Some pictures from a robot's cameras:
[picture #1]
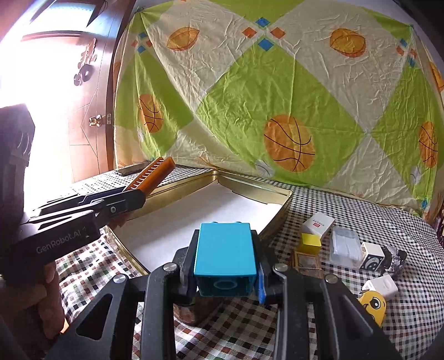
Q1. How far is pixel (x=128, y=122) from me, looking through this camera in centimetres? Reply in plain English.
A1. Pixel (x=128, y=122) lies at roughly 63.6 cm from the camera.

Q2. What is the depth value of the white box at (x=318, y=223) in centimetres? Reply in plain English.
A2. The depth at the white box at (x=318, y=223) is 25.6 cm.

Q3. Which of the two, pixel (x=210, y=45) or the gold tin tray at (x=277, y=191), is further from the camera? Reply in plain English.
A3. Ranking pixel (x=210, y=45) and the gold tin tray at (x=277, y=191) by depth, the farther comes out as pixel (x=210, y=45).

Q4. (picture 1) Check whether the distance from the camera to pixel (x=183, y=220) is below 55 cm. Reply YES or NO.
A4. YES

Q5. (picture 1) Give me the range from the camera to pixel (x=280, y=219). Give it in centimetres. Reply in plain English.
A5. The distance from the camera to pixel (x=280, y=219) is 26.3 cm.

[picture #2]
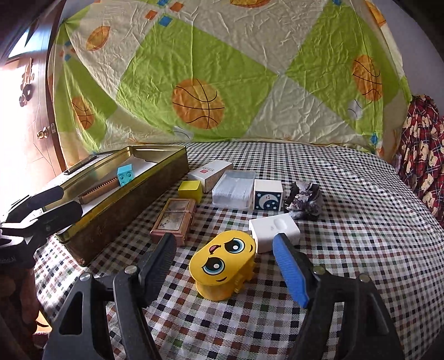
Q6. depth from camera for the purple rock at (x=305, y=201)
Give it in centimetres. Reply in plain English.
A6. From the look of it, the purple rock at (x=305, y=201) is 19.0 cm from the camera.

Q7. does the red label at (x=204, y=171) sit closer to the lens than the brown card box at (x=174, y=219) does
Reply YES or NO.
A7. NO

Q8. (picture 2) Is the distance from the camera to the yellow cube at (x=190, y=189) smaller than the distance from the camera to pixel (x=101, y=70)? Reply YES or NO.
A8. YES

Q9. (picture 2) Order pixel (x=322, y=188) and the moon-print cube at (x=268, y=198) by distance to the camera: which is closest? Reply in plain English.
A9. In the comparison between pixel (x=322, y=188) and the moon-print cube at (x=268, y=198), the closer to the camera is the moon-print cube at (x=268, y=198).

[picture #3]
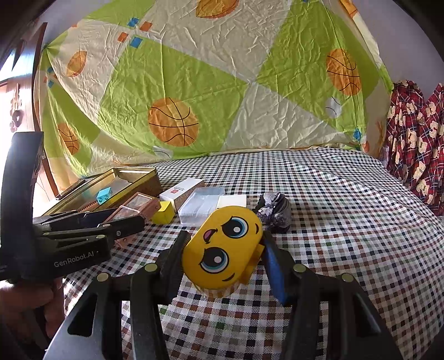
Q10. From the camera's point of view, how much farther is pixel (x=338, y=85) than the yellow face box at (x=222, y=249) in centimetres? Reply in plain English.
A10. Pixel (x=338, y=85) is farther from the camera than the yellow face box at (x=222, y=249) by 25.4 cm.

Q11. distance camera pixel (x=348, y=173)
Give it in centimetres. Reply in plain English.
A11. The camera sees pixel (x=348, y=173) at a depth of 31.6 cm.

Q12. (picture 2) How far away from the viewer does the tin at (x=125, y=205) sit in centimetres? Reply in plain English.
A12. The tin at (x=125, y=205) sits 20.3 cm from the camera.

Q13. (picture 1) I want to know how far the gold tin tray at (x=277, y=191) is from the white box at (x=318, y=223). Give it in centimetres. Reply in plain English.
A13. The actual distance between the gold tin tray at (x=277, y=191) and the white box at (x=318, y=223) is close to 10.6 cm.

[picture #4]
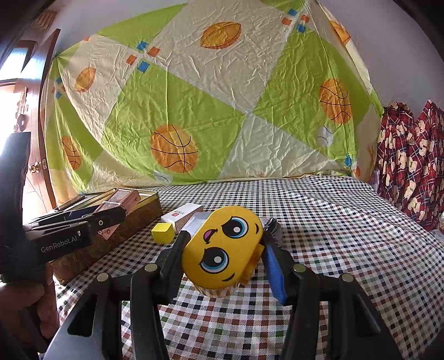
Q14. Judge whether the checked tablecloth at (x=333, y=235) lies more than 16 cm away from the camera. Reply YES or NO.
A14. YES

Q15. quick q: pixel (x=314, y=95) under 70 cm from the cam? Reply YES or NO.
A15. YES

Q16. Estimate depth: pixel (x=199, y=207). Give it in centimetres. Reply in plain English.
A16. Relative to the camera, pixel (x=199, y=207) sits at a depth of 32.9 cm.

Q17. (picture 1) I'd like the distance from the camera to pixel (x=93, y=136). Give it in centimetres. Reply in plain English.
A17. The depth at pixel (x=93, y=136) is 70.2 cm.

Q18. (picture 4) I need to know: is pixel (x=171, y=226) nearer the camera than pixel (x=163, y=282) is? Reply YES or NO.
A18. NO

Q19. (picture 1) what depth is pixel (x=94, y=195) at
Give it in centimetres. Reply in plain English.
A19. Seen from the camera, pixel (x=94, y=195) lies at a depth of 13.1 cm.

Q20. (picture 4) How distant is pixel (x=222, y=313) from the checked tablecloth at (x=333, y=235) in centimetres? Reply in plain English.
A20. The direct distance between the checked tablecloth at (x=333, y=235) and pixel (x=222, y=313) works out to 20.5 cm.

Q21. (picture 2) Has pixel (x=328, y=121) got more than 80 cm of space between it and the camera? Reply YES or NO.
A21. NO

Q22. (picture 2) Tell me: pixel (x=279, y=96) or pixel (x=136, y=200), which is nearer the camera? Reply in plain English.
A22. From the camera's viewpoint, the closer of pixel (x=279, y=96) and pixel (x=136, y=200) is pixel (x=136, y=200).

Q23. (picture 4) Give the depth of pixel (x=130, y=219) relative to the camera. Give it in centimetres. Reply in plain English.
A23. Pixel (x=130, y=219) has a depth from the camera of 27.9 cm.

